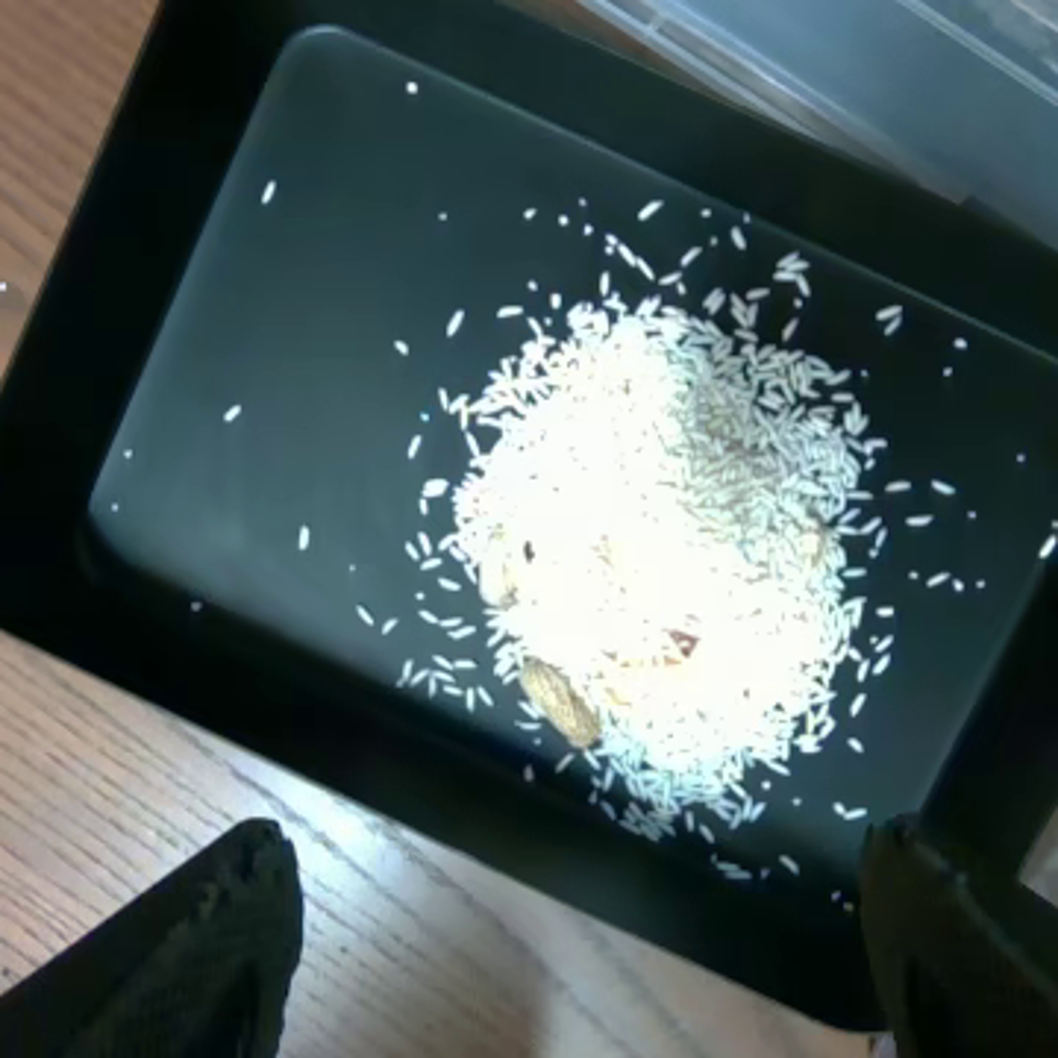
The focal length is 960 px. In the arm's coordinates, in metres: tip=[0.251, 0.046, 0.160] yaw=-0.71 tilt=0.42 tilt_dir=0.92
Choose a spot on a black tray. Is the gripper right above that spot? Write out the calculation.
Black tray: pixel (442, 119)
Spot straight below the gripper: (583, 632)
Error right in the image: about -0.039 m
Error up in the image: about 0.139 m
Image right, in the arm's axes = (cos(yaw), sin(yaw)) = (cos(-0.71), sin(-0.71)) = (0.758, -0.652)
Image up, in the arm's axes = (-sin(yaw), cos(yaw)) = (0.652, 0.758)
Move = error right * image right + error up * image up = -0.039 * (0.758, -0.652) + 0.139 * (0.652, 0.758) = (0.061, 0.131) m
New position = tip + move = (0.251, 0.046) + (0.061, 0.131) = (0.312, 0.177) m
Length of the move = sqrt(0.061^2 + 0.131^2) = 0.145 m
Lined up (within 0.02 m)? 0.145 >= 0.02, so no
